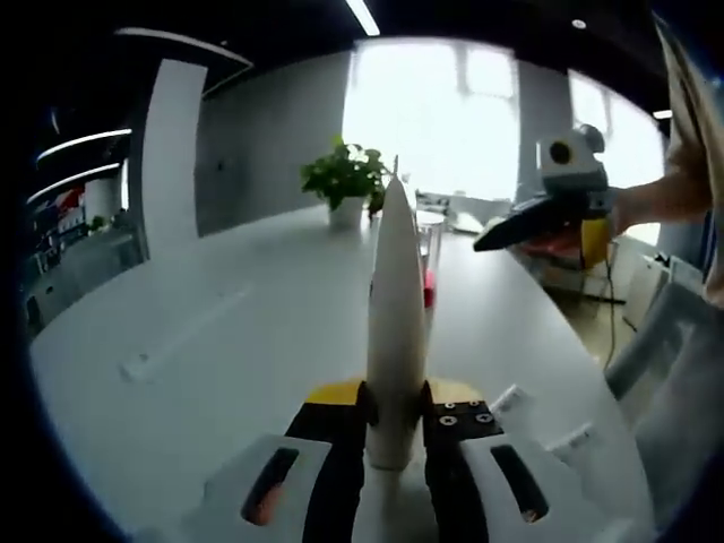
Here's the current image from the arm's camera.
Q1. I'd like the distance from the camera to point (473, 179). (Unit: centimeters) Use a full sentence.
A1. The depth of point (473, 179) is 199.0 cm.

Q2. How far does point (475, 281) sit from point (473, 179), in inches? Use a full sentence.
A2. The distance of point (473, 179) from point (475, 281) is about 73.9 in.

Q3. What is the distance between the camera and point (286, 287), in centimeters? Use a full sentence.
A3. The depth of point (286, 287) is 40.8 cm.

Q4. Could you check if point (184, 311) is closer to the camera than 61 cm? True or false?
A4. true

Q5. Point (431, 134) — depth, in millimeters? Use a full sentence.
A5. Point (431, 134) lies at roughly 1907 mm from the camera.

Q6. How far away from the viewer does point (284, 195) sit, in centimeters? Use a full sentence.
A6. Along the camera's viewing axis, point (284, 195) is 231.0 cm out.

